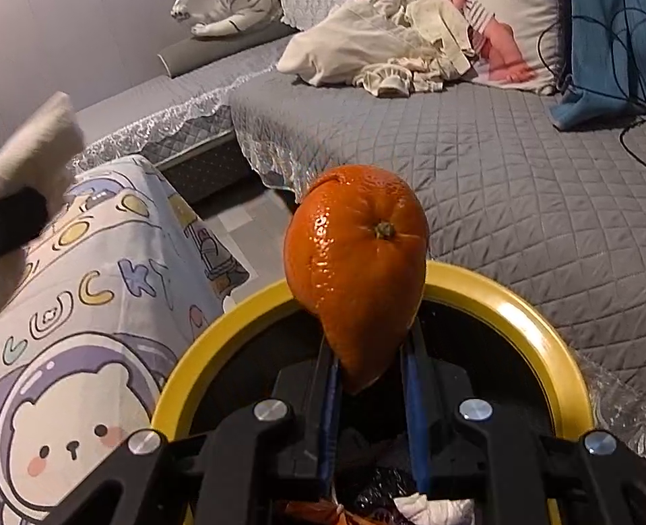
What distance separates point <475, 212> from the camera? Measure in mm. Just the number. 523
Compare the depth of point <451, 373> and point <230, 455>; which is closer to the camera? point <230, 455>
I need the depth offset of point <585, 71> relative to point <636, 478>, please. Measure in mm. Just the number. 597
